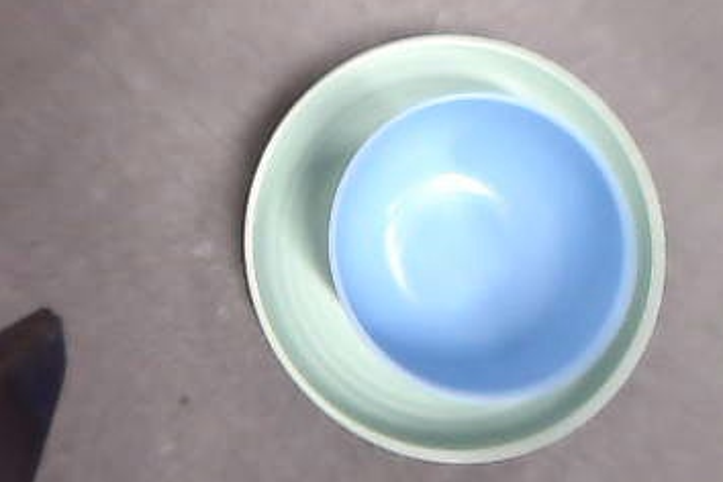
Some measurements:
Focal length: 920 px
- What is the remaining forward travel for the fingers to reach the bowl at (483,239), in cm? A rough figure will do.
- 30 cm
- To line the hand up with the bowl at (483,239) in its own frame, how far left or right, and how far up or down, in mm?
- 37 mm to the right, 152 mm down
